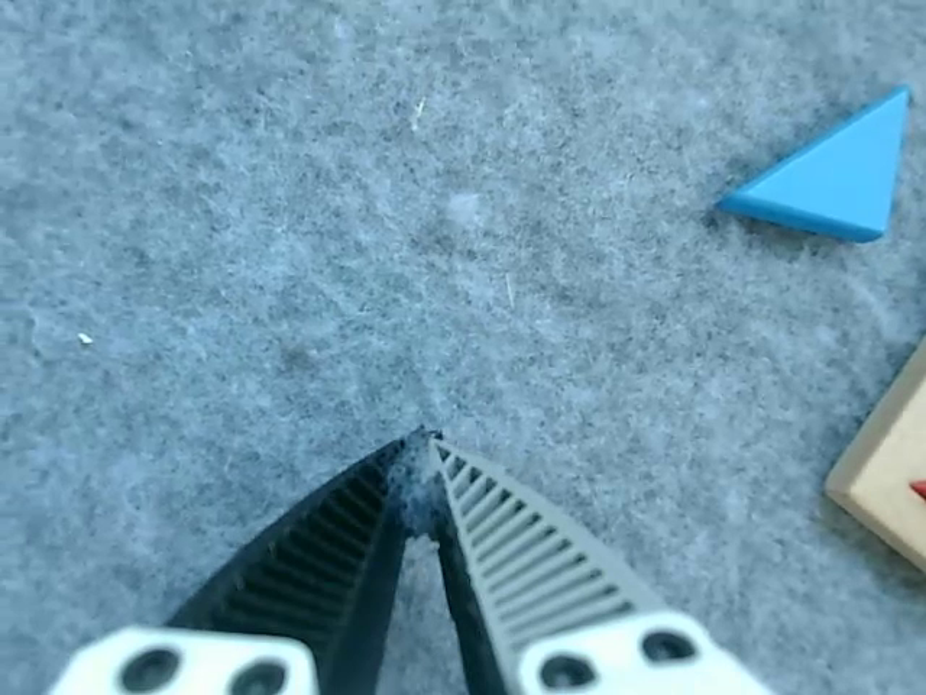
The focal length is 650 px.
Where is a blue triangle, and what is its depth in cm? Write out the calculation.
Pixel: (831, 188)
Opposite edges: (810, 143), (871, 240)
Size in pixels = sqrt((871 - 810)**2 + (240 - 143)**2) = 115 px
Physical size ~ 2.3 cm
Distance from the camera = focal length * physical size / size in pixels = 650 * 2.3 / 115 = 13.0 cm
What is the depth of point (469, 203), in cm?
13.4
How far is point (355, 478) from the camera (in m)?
0.111
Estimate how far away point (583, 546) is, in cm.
9.3
